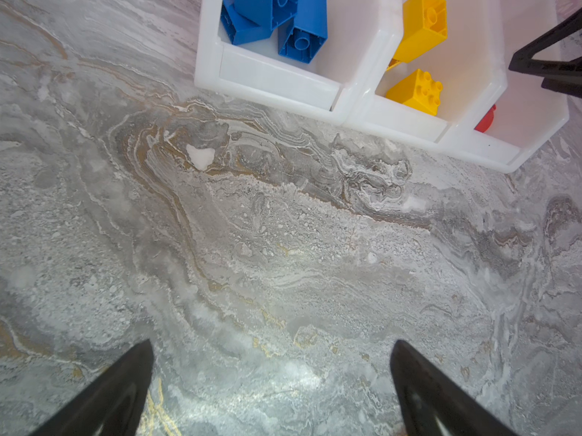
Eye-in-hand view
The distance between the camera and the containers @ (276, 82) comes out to 7 inches.
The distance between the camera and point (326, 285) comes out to 9 inches.
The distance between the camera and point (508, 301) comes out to 13 inches.
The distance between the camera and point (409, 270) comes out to 11 inches.
